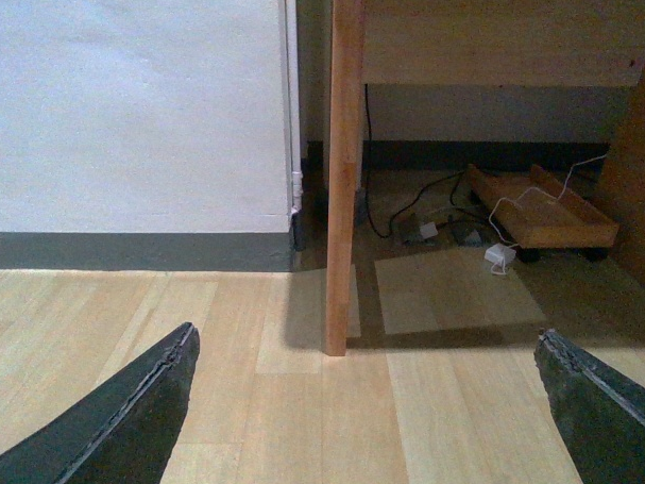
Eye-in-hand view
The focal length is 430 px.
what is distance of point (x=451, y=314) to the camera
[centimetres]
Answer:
91.1 centimetres, roughly.
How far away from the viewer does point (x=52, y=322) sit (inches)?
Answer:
About 34.6 inches from the camera.
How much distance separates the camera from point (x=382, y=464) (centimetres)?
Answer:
It's about 61.0 centimetres away.
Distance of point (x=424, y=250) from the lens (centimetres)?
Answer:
That's 113.4 centimetres.
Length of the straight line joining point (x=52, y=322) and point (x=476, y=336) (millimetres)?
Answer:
Roughly 876 millimetres.
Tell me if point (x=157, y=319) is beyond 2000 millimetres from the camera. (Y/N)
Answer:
N
